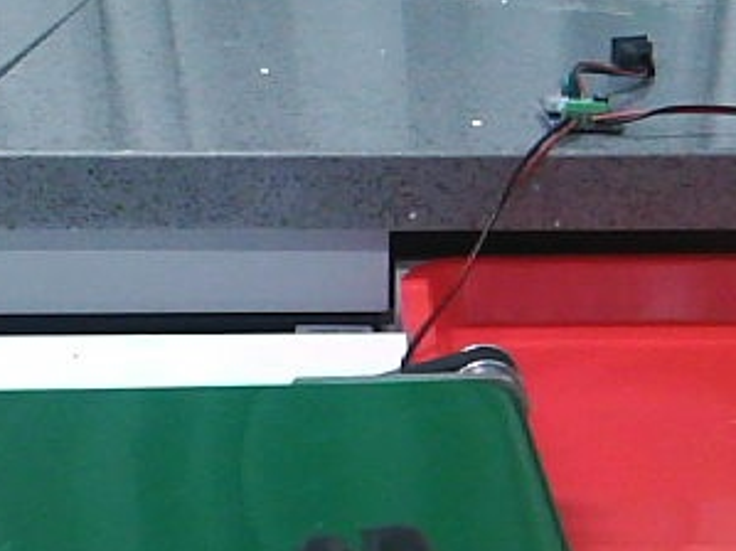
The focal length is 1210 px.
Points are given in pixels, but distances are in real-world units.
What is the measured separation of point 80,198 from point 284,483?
0.831ft

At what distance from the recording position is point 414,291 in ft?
1.874

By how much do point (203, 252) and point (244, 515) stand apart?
0.263m

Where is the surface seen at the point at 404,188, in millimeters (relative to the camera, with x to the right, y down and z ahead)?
(17, -40, 561)

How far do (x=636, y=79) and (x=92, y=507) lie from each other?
0.446m

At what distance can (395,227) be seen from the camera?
22.40 inches

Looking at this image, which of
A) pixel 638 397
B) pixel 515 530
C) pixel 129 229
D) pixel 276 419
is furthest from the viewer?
pixel 129 229

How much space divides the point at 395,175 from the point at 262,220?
66 mm

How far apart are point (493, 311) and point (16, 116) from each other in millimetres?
257

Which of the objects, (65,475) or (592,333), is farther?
(592,333)

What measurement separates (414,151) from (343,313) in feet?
0.311

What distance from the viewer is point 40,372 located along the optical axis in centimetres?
56.5

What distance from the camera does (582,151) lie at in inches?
22.00

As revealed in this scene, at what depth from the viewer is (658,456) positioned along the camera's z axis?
1.608 feet

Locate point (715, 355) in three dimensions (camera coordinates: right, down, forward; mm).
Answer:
(163, 38, 571)

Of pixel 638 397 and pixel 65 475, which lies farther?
pixel 638 397

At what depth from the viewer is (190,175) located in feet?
1.829

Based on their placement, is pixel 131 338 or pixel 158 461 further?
pixel 131 338

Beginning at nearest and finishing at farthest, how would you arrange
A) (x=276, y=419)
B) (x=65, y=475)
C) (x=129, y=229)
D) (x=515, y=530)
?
(x=515, y=530) < (x=65, y=475) < (x=276, y=419) < (x=129, y=229)

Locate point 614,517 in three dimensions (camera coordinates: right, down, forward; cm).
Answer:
(9.2, 9.0, 45.2)

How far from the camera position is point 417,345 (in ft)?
1.674

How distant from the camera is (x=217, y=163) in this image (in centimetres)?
55.5

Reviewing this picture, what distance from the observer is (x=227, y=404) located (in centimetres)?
39.4
